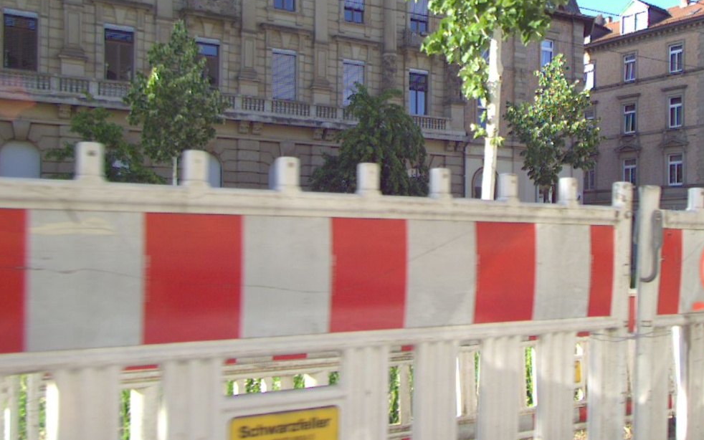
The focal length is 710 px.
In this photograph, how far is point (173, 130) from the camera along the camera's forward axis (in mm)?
13502

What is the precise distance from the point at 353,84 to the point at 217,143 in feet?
22.9

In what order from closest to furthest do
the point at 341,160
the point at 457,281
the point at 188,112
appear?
the point at 457,281, the point at 188,112, the point at 341,160

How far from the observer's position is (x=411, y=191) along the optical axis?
26266 mm

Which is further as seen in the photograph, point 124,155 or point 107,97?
point 107,97

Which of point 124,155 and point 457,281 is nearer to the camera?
point 457,281

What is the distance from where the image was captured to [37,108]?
25936 millimetres

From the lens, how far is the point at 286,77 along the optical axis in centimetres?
3079

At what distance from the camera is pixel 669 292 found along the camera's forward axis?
2.08 metres

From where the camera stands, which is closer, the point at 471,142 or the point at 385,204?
the point at 385,204

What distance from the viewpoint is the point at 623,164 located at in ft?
169

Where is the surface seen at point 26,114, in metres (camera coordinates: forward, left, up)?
(25.68, 11.55, 3.59)

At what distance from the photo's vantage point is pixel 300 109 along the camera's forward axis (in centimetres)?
3008

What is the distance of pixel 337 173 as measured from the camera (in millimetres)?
25974

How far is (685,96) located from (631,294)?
47364 mm

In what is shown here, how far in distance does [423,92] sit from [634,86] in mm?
23184

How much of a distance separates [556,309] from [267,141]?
28.5 m

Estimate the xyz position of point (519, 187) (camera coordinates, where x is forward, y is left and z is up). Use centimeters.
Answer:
(3611, -865, 160)

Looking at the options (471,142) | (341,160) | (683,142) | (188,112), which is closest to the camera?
(188,112)

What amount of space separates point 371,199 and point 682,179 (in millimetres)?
29750

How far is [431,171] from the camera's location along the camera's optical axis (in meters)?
33.9

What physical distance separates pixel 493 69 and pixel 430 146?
93.3 feet

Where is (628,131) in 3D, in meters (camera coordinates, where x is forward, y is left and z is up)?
(50.13, -19.92, 6.13)
